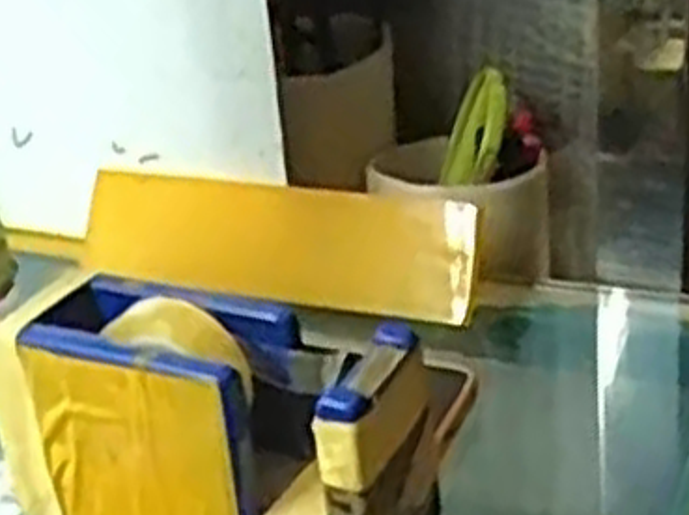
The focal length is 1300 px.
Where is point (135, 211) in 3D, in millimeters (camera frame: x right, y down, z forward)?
(-97, -21, 603)

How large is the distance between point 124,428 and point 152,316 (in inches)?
1.38

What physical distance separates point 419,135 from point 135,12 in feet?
0.567

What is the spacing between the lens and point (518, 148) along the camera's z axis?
0.606m

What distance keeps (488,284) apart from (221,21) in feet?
0.528

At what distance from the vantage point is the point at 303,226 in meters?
0.572

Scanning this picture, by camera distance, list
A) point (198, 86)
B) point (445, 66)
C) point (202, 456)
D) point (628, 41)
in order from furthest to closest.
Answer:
point (445, 66) → point (198, 86) → point (628, 41) → point (202, 456)

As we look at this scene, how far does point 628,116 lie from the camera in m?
0.535

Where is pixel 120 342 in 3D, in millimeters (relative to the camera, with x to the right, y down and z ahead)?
(-66, 25, 383)

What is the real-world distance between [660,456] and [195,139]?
25.1 cm

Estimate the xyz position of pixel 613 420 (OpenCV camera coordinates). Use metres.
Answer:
(0.123, 0.074, 0.600)

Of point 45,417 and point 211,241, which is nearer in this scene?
point 45,417

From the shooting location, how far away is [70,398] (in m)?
0.394

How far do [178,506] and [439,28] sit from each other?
1.096 ft

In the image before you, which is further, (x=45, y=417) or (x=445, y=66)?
(x=445, y=66)

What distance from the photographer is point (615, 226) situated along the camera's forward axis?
559 millimetres

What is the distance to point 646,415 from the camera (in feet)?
1.881

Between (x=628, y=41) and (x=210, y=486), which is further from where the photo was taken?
(x=628, y=41)

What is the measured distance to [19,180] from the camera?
0.654 m

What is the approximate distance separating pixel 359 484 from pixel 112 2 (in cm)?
29.9

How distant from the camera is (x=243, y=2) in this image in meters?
0.543

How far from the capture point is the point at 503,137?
579 millimetres

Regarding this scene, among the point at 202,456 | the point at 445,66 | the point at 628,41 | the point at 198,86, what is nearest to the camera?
the point at 202,456
